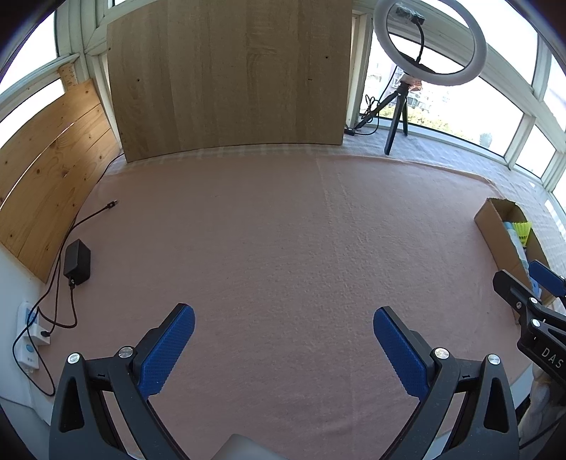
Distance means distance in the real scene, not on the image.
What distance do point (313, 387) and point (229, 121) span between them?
49.4 cm

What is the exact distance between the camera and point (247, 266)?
0.907 ft

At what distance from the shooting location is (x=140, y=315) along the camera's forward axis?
0.225 m

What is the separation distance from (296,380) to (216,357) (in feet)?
0.297

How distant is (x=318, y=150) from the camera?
1.494 feet

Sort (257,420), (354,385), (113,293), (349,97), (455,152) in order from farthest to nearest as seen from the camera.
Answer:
(455,152)
(349,97)
(113,293)
(354,385)
(257,420)

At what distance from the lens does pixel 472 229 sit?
323 mm

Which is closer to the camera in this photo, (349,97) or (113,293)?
(113,293)

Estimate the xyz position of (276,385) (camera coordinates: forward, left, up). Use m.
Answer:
(0.185, 0.007, -0.162)

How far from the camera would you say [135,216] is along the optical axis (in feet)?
1.095

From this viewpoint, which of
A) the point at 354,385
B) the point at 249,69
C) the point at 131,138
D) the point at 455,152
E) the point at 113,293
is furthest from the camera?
the point at 455,152

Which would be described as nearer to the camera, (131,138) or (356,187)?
(356,187)

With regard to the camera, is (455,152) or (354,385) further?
(455,152)

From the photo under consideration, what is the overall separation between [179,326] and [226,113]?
1.473 feet

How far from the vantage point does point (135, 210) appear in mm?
342

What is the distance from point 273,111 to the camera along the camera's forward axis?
0.419m

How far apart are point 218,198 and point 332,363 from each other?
0.989 ft

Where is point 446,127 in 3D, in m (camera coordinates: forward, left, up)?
(0.566, -0.597, 0.387)

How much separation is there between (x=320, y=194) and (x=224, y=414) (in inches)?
13.65

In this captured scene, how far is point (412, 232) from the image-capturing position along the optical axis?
0.314 metres

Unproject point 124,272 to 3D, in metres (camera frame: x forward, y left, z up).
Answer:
(0.263, 0.241, -0.061)

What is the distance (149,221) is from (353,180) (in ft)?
1.229

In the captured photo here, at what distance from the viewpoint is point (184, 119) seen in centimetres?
41.1
